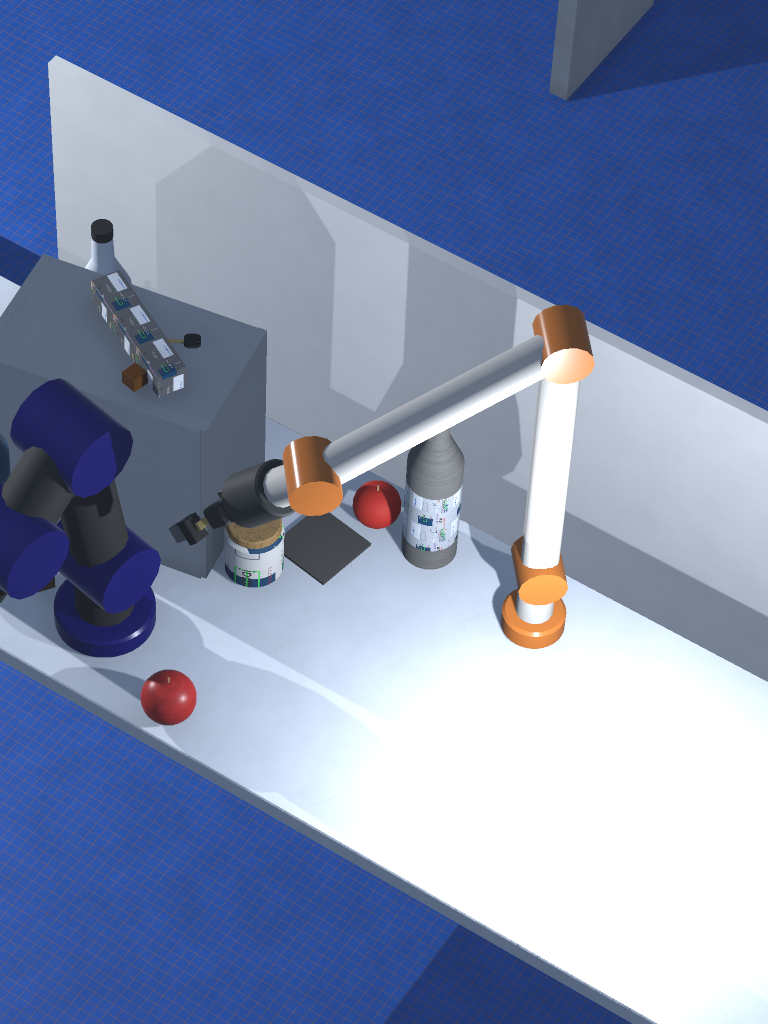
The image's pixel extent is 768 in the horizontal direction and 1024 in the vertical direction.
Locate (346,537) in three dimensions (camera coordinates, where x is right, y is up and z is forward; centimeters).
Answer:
(-5.1, -3.5, 461.7)

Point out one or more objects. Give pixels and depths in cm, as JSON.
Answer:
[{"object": "jar", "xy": [254, 553], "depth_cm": 449.8}, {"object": "cube", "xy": [134, 377], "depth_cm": 435.3}]

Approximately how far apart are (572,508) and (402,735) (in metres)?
0.706

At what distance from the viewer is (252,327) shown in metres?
4.447

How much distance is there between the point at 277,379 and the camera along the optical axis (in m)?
5.218

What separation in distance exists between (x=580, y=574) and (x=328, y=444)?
1108 millimetres

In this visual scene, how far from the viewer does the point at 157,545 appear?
4552mm

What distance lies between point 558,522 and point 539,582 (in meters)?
0.108

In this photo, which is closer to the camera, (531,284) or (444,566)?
(444,566)

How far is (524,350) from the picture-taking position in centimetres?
407.8

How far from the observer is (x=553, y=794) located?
4.370m

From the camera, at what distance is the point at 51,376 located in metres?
4.380

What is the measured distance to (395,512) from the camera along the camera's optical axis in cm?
460.3

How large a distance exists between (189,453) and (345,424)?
2.779 ft

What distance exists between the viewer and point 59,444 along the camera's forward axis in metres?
4.129

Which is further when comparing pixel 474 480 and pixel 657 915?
pixel 474 480

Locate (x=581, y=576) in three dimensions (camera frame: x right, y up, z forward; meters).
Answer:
(0.298, -0.097, 5.108)

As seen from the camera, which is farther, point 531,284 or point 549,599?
point 531,284
